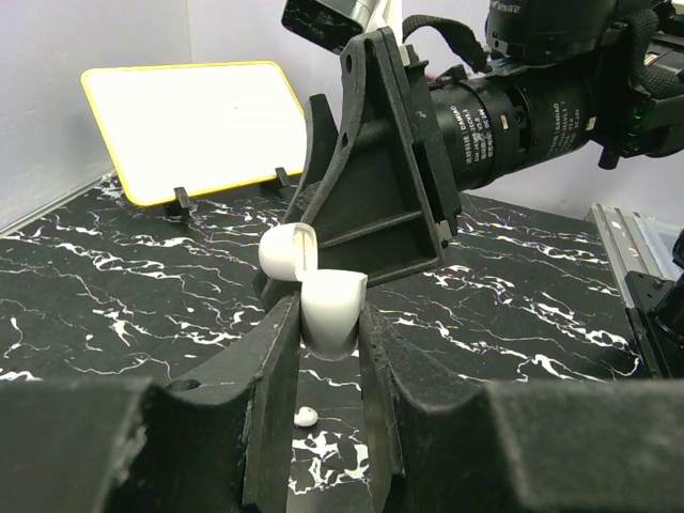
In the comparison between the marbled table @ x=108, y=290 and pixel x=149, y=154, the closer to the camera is the marbled table @ x=108, y=290.
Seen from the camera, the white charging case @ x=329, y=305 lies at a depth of 0.131 m.
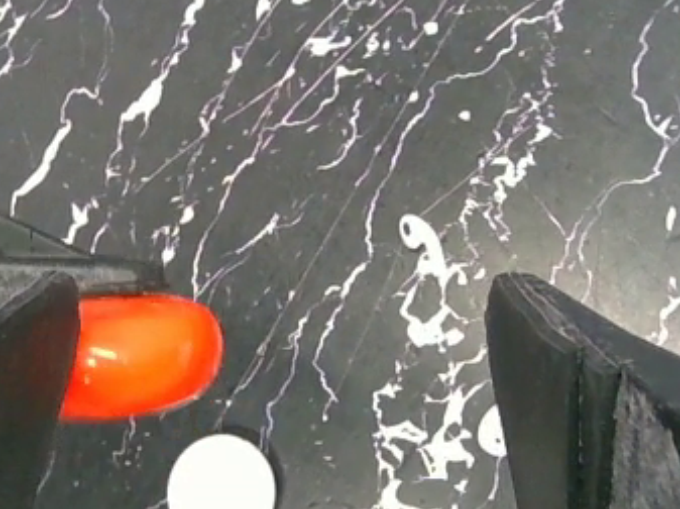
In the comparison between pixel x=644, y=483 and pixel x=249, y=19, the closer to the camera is pixel x=644, y=483.
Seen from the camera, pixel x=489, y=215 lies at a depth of 0.366 m.
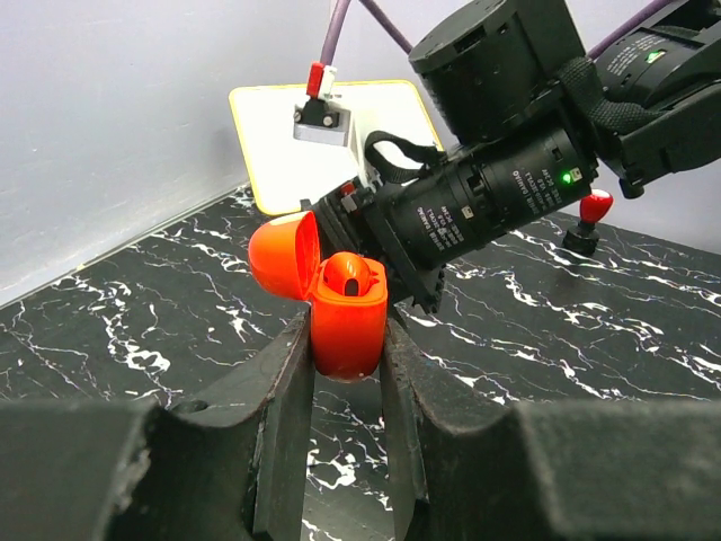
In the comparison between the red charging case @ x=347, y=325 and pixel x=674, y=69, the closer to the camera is the red charging case @ x=347, y=325.
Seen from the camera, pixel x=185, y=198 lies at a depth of 0.637 m.
